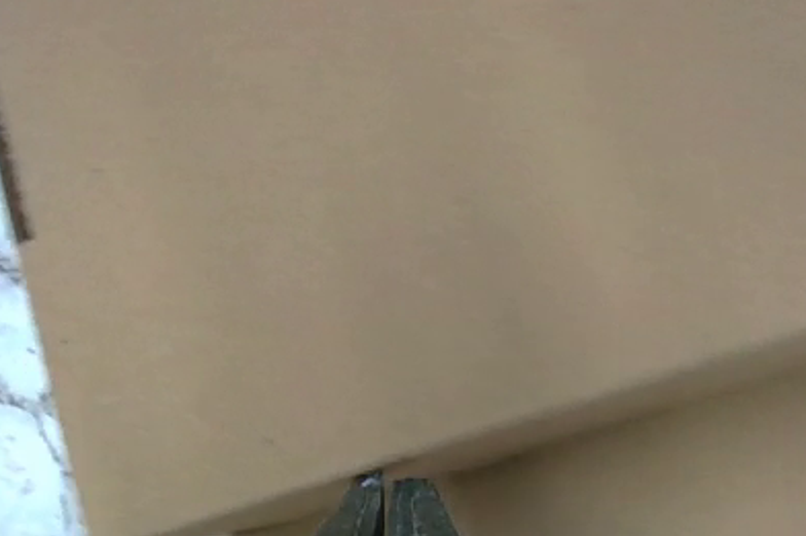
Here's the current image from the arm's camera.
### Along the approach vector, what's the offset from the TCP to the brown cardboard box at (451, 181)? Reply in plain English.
The along-axis distance from the fingertips to the brown cardboard box at (451, 181) works out to 4.0 centimetres.

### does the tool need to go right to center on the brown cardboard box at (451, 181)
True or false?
True.

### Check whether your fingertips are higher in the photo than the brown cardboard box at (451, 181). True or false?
False.

